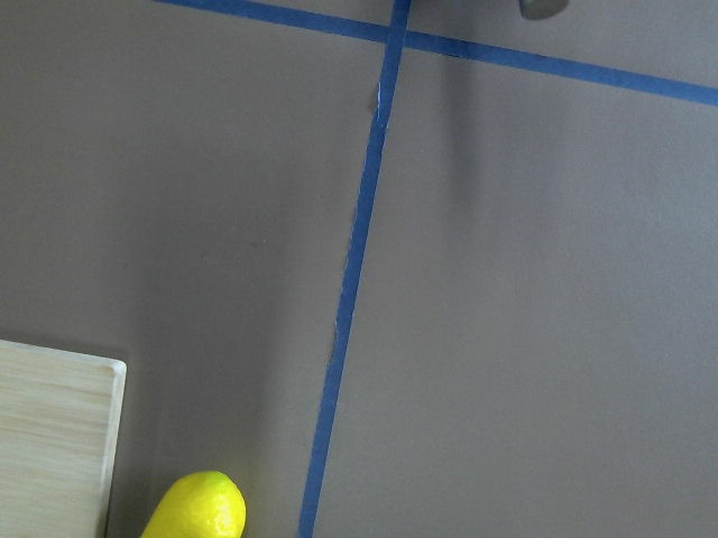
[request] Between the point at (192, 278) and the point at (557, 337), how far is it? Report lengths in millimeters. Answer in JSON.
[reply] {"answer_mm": 234}
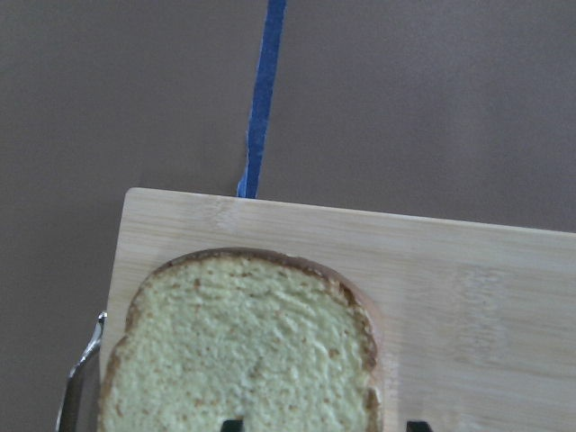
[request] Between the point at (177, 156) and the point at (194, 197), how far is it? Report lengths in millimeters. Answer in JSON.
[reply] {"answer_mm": 34}
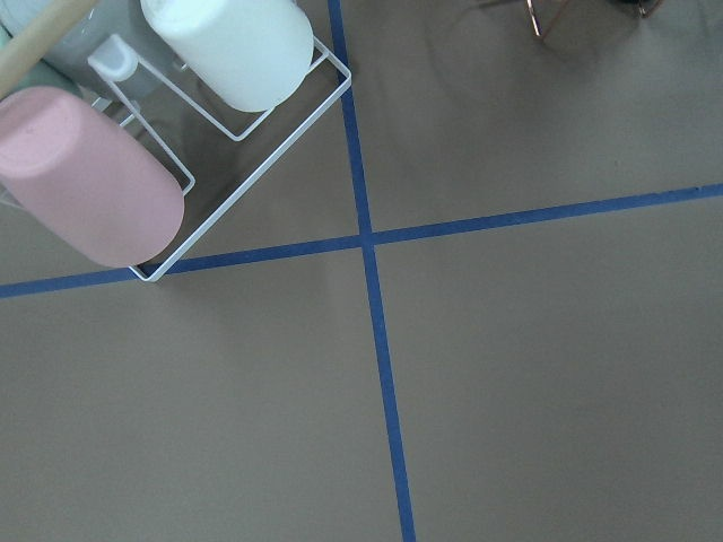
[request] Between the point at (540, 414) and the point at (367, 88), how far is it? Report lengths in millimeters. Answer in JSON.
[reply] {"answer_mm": 289}
